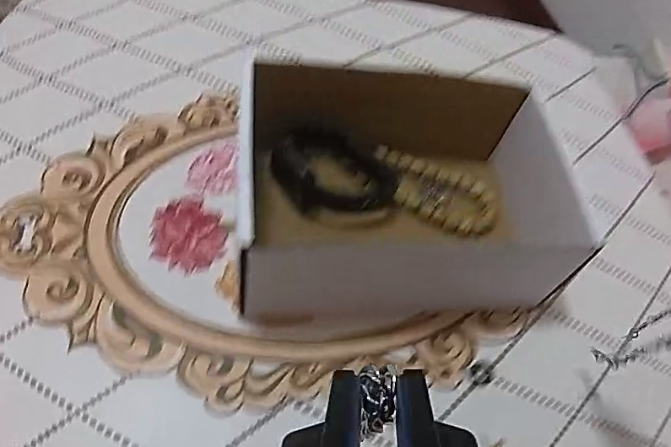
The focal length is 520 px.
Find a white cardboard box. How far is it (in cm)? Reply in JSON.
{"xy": [296, 264], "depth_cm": 21.4}
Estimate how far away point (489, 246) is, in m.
0.23
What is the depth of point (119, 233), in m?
0.26
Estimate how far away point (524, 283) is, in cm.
26.8
